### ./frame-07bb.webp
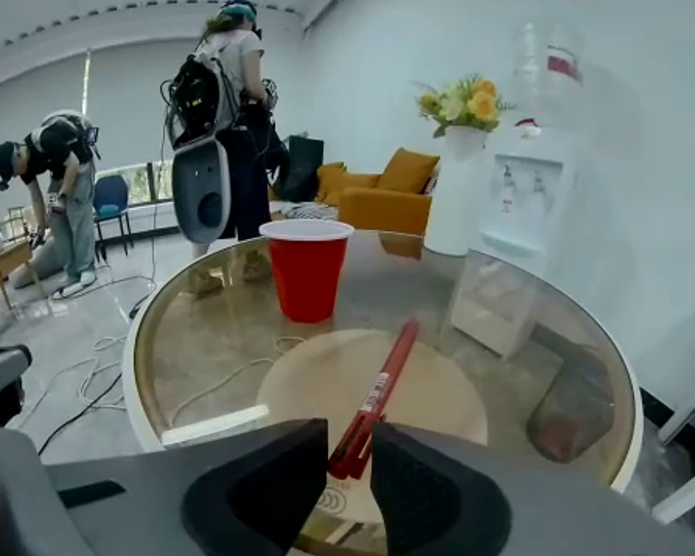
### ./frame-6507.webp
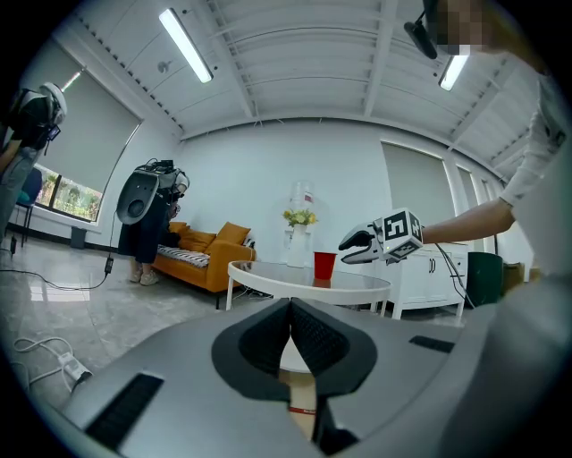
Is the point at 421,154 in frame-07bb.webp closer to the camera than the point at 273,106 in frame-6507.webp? Yes
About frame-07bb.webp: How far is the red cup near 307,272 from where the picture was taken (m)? 0.182 meters
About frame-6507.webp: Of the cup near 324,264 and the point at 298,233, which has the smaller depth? The cup near 324,264
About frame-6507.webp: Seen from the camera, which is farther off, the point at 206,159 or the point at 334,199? The point at 206,159
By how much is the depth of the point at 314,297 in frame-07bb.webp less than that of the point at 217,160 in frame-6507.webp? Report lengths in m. 1.839 meters
